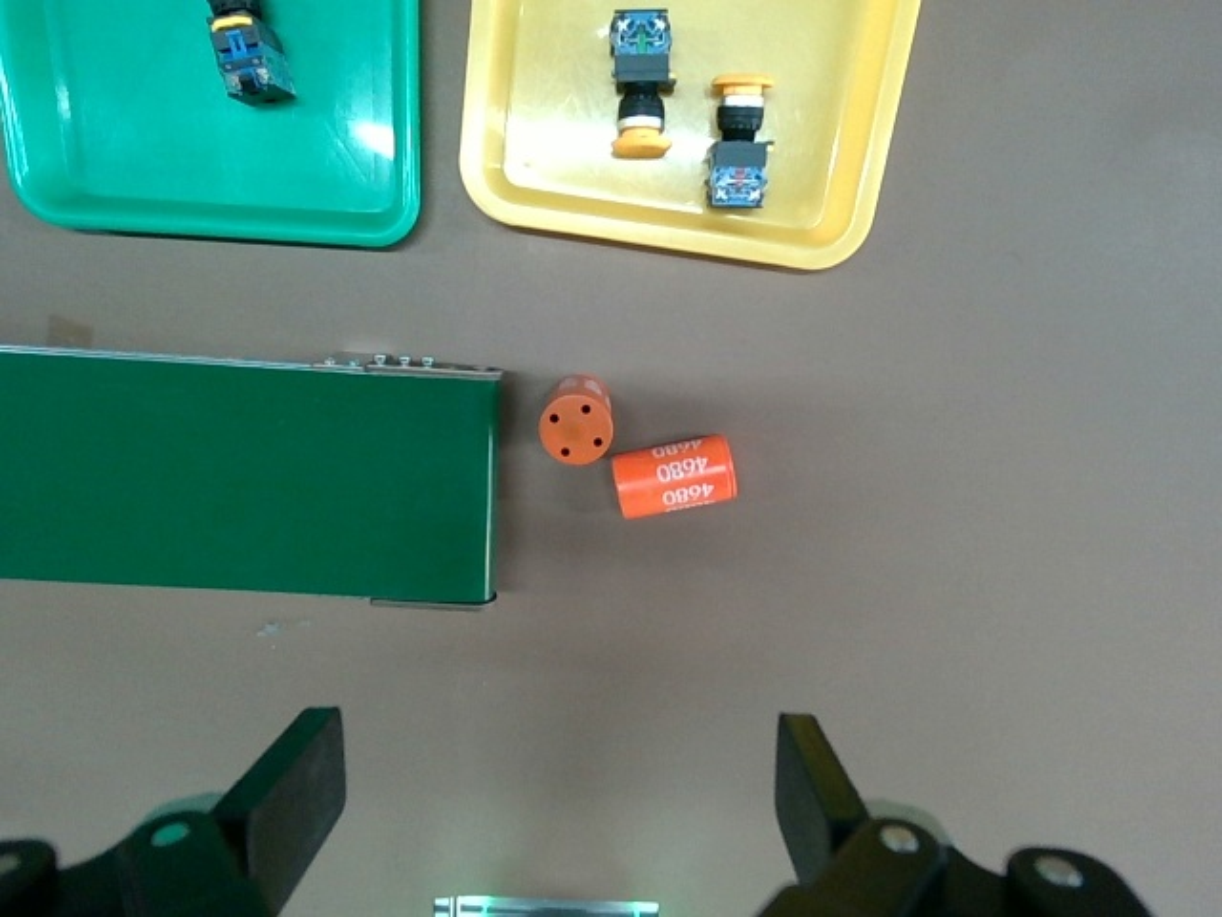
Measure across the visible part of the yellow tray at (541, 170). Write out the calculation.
Actual size ≈ 26.9 cm
Opposite edges: (463, 134), (890, 134)
Size in the image = 890 - 463 = 427 px
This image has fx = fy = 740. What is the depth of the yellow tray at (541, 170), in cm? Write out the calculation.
Distance = focal length * actual size / size in the image = 740 * 26.9 / 427 = 46.6 cm
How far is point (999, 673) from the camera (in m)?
0.597
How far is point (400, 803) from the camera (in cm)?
61.8
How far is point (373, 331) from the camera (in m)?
0.513
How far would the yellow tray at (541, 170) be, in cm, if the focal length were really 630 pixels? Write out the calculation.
Distance = focal length * actual size / size in the image = 630 * 26.9 / 427 = 39.7 cm
